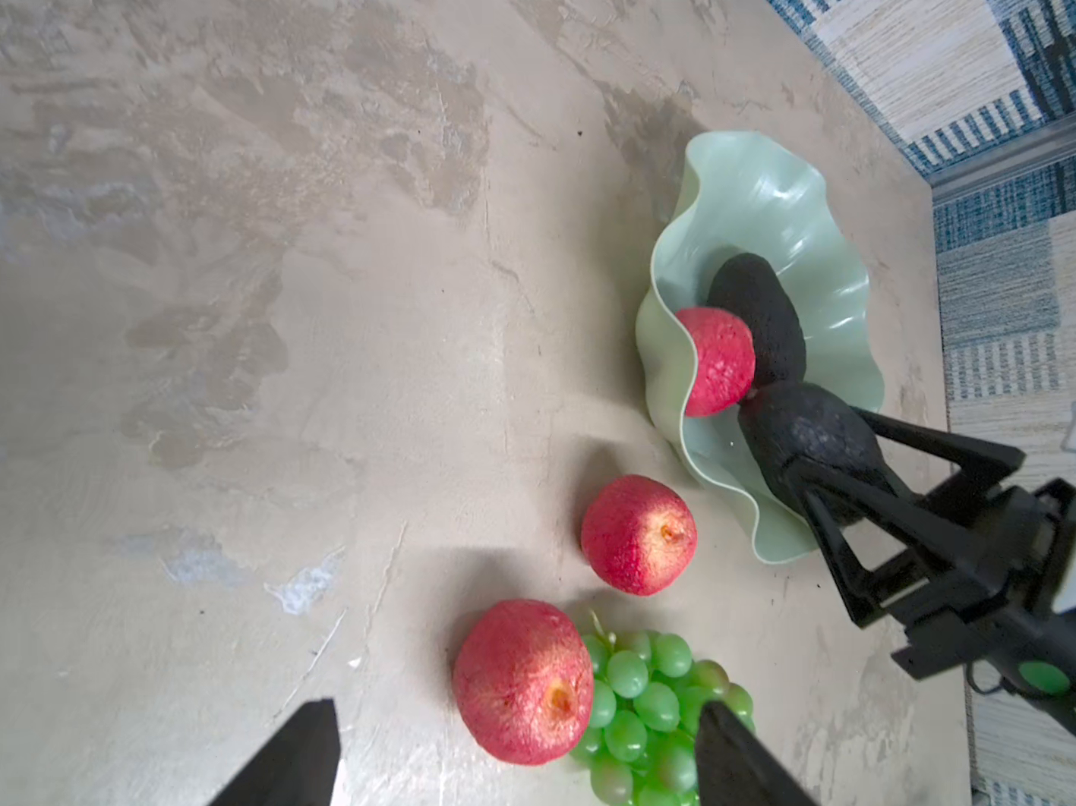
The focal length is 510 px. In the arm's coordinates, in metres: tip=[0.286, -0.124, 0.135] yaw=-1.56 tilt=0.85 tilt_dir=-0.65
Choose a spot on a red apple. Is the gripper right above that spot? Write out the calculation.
Red apple: pixel (523, 662)
Spot straight below the gripper: (322, 633)
Gap right in the picture ≈ 0.059 m
Gap up in the picture ≈ -0.009 m
Picture right, in the arm's axes = (cos(yaw), sin(yaw)) = (cos(-1.56), sin(-1.56)) = (0.011, -1.000)
Picture up, in the arm's axes = (-sin(yaw), cos(yaw)) = (1.000, 0.011)
Move = gap right × picture right + gap up × picture up = 0.059 × (0.011, -1.000) + (-0.009) × (1.000, 0.011) = (-0.008, -0.059) m
Goal = tip + move = (0.286, -0.124) + (-0.008, -0.059) = (0.278, -0.183) m
Length of the move = √((-0.008)² + (-0.059)²) = 0.060 m
Lined up (within 0.02 m)? 0.060 ≥ 0.02, so no
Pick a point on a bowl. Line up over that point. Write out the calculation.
Bowl: pixel (751, 197)
Spot straight below the gripper: (322, 633)
Gap right in the picture ≈ 0.231 m
Gap up in the picture ≈ 0.226 m
Picture right, in the arm's axes = (cos(yaw), sin(yaw)) = (cos(-1.56), sin(-1.56)) = (0.011, -1.000)
Picture up, in the arm's axes = (-sin(yaw), cos(yaw)) = (1.000, 0.011)
Move = gap right × picture right + gap up × picture up = 0.231 × (0.011, -1.000) + 0.226 × (1.000, 0.011) = (0.229, -0.229) m
Goal = tip + move = (0.286, -0.124) + (0.229, -0.229) = (0.515, -0.353) m
Length of the move = √(0.229² + (-0.229)²) = 0.324 m
Already lined up (within 0.02 m)? 0.324 ≥ 0.02, so no
